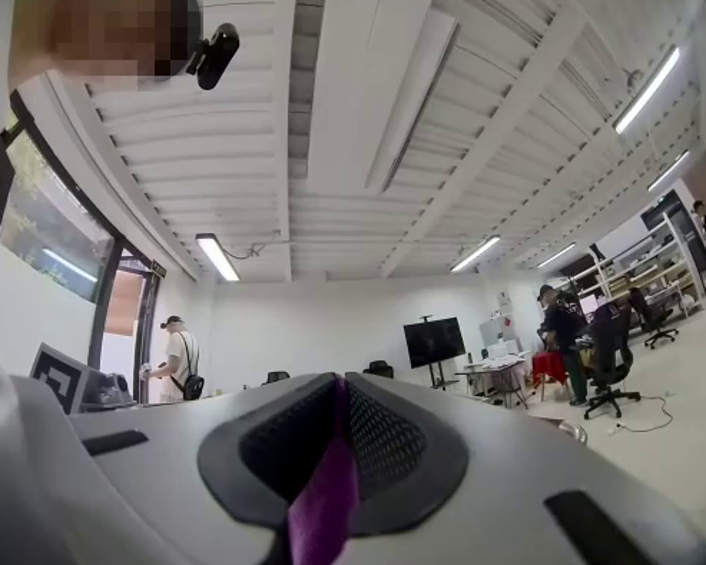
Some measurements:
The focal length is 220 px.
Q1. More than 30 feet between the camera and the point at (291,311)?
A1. No.

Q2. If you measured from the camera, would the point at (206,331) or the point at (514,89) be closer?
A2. The point at (514,89).

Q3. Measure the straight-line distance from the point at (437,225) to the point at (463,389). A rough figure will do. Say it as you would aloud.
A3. Ten feet.

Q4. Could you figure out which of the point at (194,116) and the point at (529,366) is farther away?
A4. The point at (529,366).

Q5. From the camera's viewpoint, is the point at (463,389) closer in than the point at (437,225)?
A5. No.

